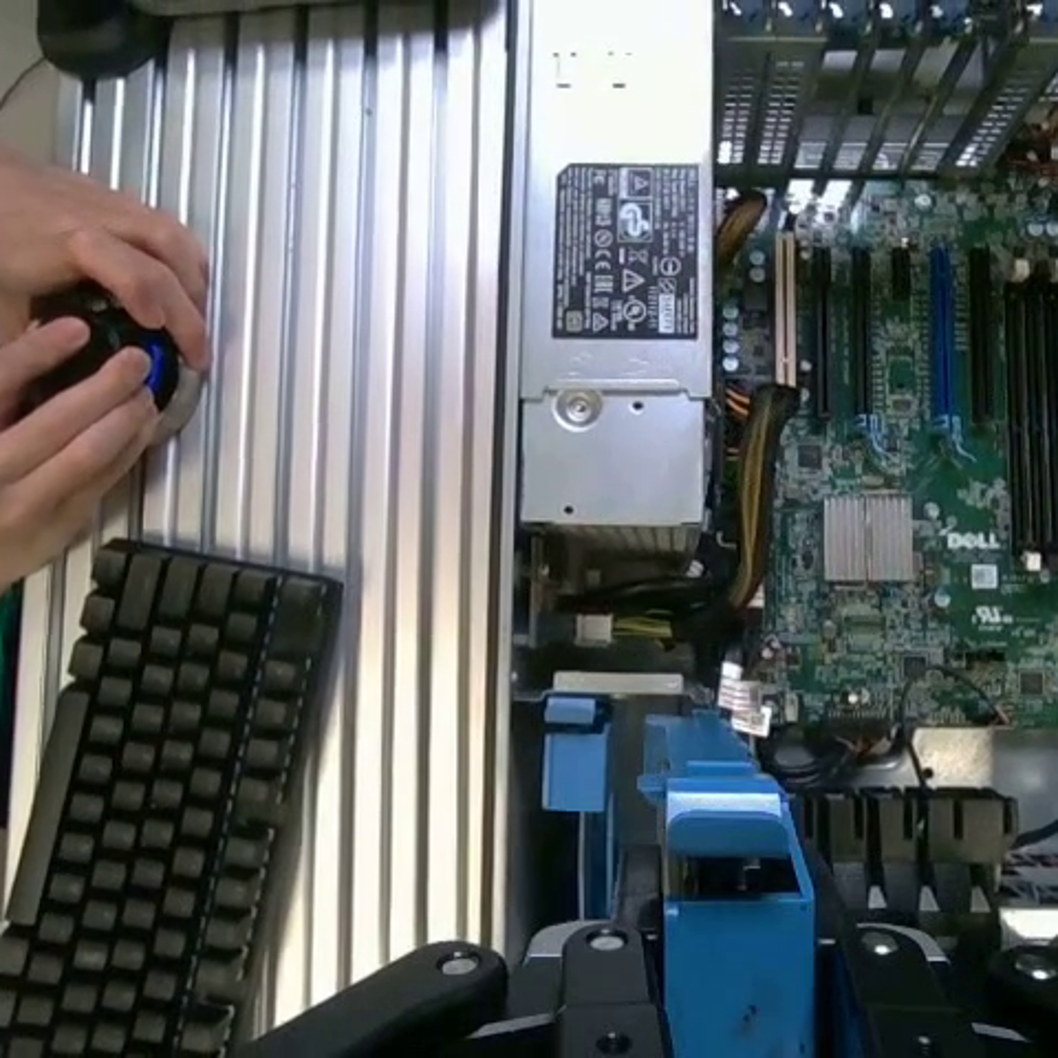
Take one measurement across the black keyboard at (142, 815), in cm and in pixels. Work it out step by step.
Real span ≈ 11.9 cm
Endpoints: (37, 789), (272, 848)
Span in the image = √((272 - 37)² + (848 - 789)²) = 242 px
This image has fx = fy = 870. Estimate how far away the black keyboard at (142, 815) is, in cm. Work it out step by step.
Depth = focal length × real span / span in the image = 870 × 11.9 / 242 = 42.8 cm
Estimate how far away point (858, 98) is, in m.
0.388
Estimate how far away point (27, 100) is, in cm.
134.7
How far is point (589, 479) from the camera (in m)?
0.294
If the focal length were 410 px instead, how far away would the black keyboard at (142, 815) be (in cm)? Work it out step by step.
Depth = focal length × real span / span in the image = 410 × 11.9 / 242 = 20.2 cm
